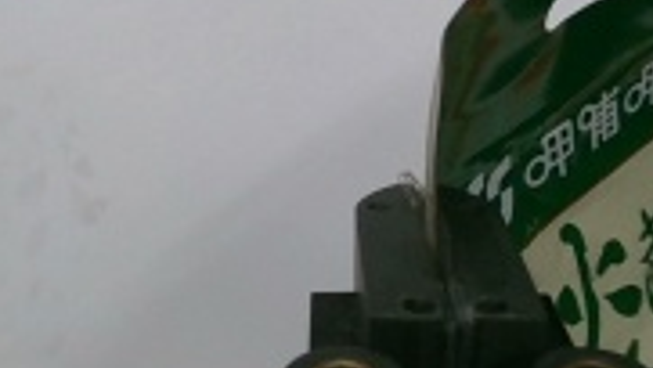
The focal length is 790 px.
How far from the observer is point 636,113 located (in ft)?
0.46

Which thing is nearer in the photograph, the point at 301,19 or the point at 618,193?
the point at 618,193

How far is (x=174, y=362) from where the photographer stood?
256mm

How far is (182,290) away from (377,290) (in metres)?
0.20

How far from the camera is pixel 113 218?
0.967ft

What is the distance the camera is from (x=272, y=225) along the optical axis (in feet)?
0.93

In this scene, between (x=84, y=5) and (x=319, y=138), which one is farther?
(x=84, y=5)

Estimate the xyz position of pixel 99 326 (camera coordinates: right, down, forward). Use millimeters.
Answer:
(-78, 49, 268)

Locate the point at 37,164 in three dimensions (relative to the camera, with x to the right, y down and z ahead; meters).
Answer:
(-0.115, -0.008, 0.316)

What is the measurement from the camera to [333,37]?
1.107 ft

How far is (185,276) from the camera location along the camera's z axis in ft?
0.91

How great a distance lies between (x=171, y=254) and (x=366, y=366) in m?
0.22

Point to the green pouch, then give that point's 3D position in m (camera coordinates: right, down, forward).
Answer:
[640,225], at (0.062, 0.008, 0.153)

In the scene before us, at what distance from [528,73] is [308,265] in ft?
0.55

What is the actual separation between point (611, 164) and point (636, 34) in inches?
1.06

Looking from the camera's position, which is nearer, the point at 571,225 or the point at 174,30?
the point at 571,225

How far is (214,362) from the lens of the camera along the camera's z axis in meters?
0.25

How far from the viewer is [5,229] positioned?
0.978 ft
